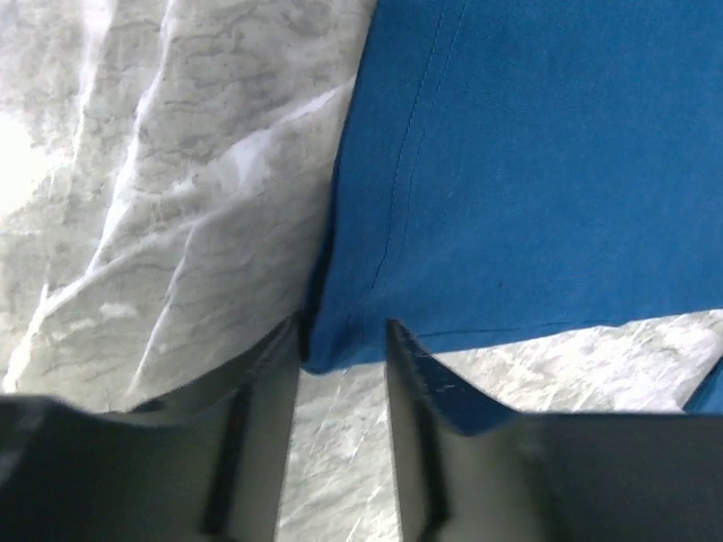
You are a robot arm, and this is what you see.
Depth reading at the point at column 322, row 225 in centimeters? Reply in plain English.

About 13.8 cm.

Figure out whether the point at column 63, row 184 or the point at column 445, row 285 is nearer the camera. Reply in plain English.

the point at column 63, row 184

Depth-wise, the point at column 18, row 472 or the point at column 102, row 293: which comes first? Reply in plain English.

It's the point at column 18, row 472.

